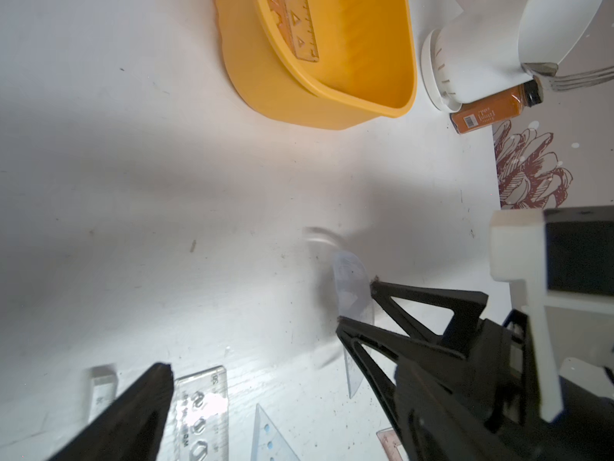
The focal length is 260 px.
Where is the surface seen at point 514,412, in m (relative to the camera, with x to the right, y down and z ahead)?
(0.103, 0.085, 0.140)

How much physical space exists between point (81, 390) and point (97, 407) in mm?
12

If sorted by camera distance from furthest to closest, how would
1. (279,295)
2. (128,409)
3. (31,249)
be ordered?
(279,295) > (31,249) > (128,409)

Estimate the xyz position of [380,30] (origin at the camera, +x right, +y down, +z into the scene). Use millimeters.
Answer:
(68, -174, 243)

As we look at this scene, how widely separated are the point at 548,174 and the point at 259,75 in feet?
2.38

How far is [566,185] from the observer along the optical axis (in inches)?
23.52

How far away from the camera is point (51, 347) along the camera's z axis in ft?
0.36

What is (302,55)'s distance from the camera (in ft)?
0.75

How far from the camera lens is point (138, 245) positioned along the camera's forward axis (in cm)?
13.6

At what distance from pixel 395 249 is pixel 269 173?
0.18m

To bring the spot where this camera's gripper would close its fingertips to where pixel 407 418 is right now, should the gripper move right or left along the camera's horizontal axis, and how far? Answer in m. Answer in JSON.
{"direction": "right", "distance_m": 0.042}

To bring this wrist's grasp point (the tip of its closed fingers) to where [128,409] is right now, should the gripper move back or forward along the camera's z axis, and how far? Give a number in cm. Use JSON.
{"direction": "back", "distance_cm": 2.8}

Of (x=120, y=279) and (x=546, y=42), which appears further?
(x=546, y=42)

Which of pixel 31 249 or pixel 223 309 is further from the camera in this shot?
pixel 223 309

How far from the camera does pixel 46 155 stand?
0.370ft

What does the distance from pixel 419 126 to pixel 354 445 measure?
14.46 inches

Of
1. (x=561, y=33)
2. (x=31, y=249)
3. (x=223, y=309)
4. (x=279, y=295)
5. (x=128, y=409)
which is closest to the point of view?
(x=128, y=409)

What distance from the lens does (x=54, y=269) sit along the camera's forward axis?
11.2 cm

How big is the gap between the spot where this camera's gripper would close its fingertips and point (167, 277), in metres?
0.09

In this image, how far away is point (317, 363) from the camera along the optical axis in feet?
0.71

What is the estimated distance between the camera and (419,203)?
0.36 metres

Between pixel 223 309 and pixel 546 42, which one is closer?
pixel 223 309

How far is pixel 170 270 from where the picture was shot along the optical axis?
146 mm

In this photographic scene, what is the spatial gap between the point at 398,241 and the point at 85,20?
0.32 meters

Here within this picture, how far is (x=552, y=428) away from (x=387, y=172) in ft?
0.77

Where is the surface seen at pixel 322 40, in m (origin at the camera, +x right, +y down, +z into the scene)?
(0.014, -0.171, 0.247)

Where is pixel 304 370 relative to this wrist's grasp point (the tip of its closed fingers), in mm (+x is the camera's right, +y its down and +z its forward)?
(6, 55, 111)
